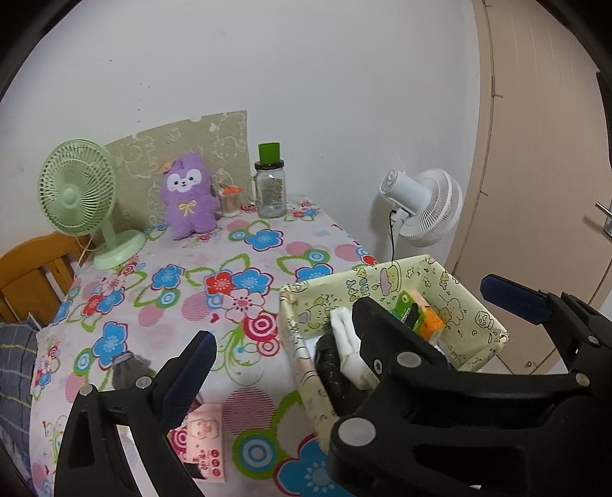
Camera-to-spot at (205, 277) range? about 39.9cm
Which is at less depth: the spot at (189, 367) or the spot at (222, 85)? the spot at (189, 367)
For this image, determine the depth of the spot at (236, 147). about 58.0cm
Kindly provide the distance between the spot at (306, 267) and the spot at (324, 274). about 3.7cm
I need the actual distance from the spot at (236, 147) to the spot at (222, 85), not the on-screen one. about 19.4cm
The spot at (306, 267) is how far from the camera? about 42.2cm
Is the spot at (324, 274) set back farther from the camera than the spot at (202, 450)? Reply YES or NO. YES
